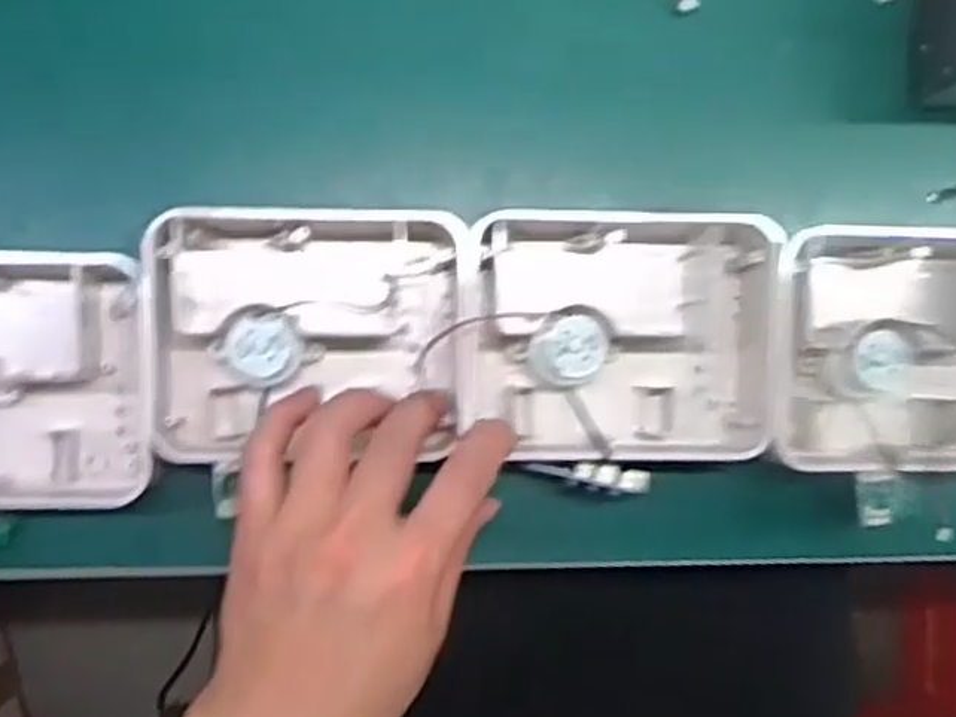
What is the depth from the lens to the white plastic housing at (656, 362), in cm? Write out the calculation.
Edges: (466, 336), (773, 336)
True span across the view ≈ 13.1 cm
Apparent span = 773 - 466 = 307 px
Focal length ≈ 970 px
Depth = focal length × true span / apparent span = 970 × 13.1 / 307 = 41.4 cm
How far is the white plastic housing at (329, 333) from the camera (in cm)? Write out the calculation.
Edges: (144, 316), (462, 314)
True span across the view ≈ 13.3 cm
Apparent span = √((462 - 144)² + (316 - 314)²) = 318 px
Depth = focal length × true span / apparent span = 970 × 13.3 / 318 = 40.6 cm
